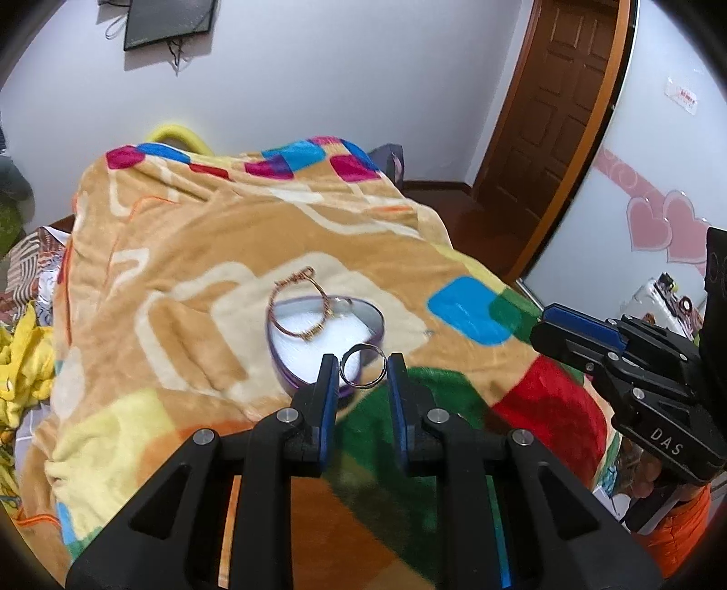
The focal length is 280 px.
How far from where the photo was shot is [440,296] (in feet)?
1.049

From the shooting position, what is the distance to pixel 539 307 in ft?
3.726

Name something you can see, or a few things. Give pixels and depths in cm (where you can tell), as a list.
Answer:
- silver ring (362,359)
- purple heart-shaped tin (375,321): 24.3 cm
- brown door (559,118): 119.0 cm
- colourful plush blanket (182,254): 27.3 cm

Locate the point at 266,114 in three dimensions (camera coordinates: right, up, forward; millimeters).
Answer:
(-475, 870, 1098)

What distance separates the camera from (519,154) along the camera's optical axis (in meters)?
1.574

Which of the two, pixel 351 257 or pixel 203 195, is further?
pixel 203 195

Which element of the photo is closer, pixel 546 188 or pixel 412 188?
pixel 546 188

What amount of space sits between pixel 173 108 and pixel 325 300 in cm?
131.4

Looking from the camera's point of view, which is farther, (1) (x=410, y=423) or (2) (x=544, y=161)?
(2) (x=544, y=161)

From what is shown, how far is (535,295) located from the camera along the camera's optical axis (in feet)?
3.825

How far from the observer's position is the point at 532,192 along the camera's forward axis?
157.3cm

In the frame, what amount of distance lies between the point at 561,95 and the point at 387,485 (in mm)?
2084

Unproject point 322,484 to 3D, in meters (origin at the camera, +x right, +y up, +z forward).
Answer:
(-0.026, -0.121, 0.144)

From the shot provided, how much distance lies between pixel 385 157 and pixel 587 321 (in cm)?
144.3

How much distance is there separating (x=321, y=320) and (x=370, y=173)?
1.838ft

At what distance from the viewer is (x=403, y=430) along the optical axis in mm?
77

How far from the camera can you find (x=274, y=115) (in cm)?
112.6

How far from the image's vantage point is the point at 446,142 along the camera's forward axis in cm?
173.0
